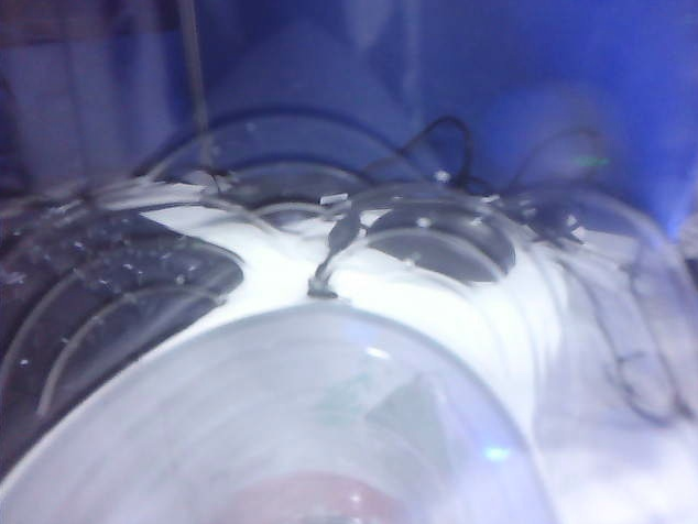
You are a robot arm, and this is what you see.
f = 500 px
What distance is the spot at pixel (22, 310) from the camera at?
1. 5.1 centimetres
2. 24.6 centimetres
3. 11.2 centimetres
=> 2
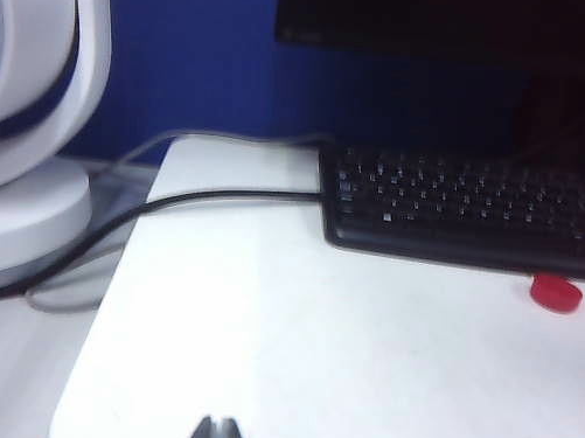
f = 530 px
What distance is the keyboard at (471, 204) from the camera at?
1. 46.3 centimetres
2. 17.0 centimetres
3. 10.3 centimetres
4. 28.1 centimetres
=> 1
